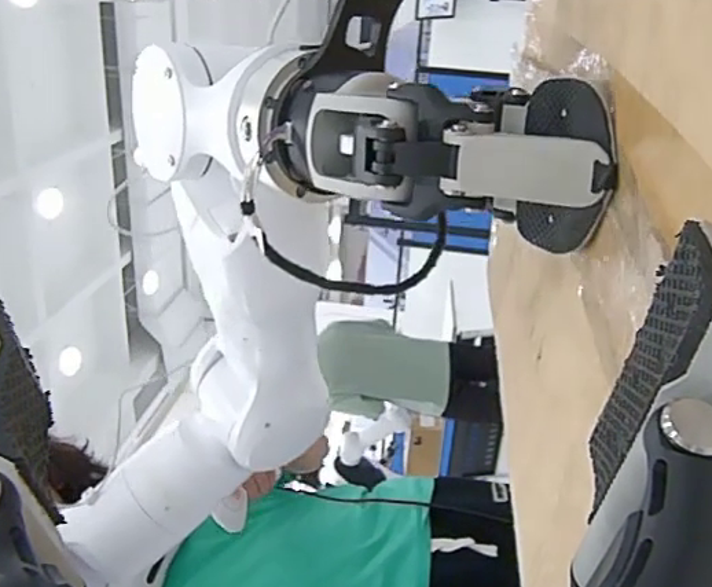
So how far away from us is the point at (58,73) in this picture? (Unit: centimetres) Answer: 464.1cm
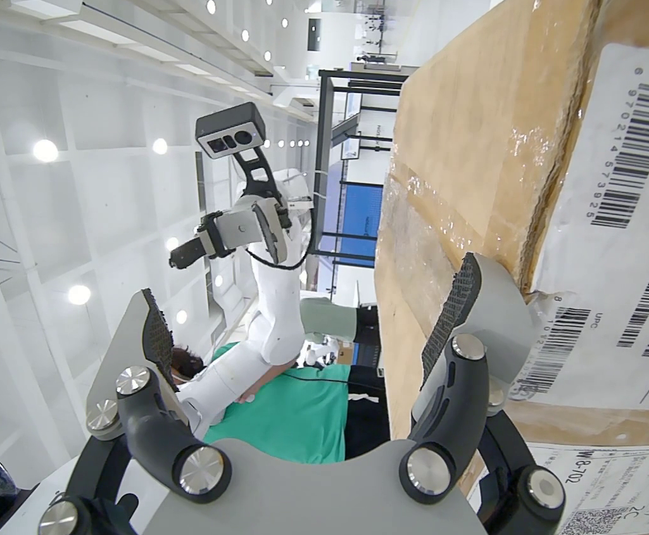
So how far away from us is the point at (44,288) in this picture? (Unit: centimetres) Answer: 303.7cm
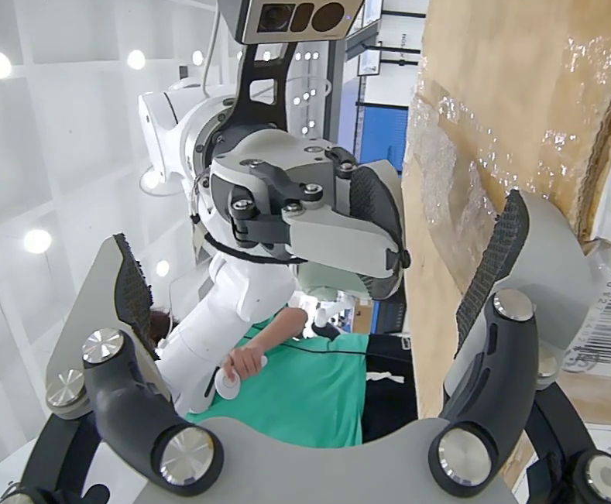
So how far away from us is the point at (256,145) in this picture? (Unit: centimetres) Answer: 22.3cm
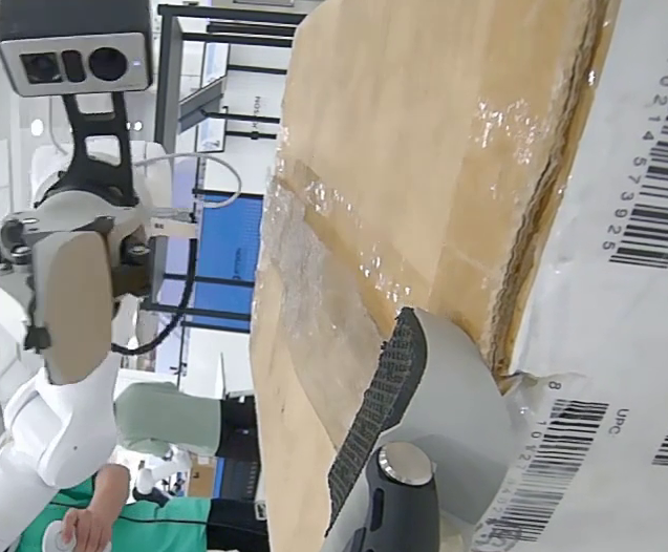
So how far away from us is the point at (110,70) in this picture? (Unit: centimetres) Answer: 22.8cm
